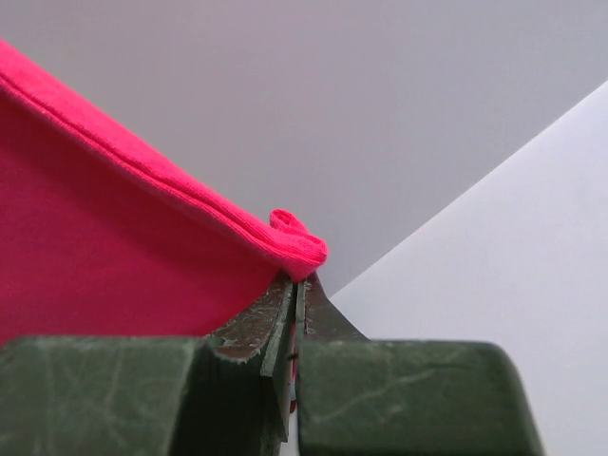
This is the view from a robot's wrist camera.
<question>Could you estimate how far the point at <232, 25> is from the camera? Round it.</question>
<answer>57 cm</answer>
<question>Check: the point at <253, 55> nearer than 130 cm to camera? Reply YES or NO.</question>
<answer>YES</answer>
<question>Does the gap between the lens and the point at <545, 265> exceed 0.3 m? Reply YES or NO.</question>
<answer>YES</answer>
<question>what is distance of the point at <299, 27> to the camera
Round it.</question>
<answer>56 cm</answer>
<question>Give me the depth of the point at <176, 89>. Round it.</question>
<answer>64 cm</answer>
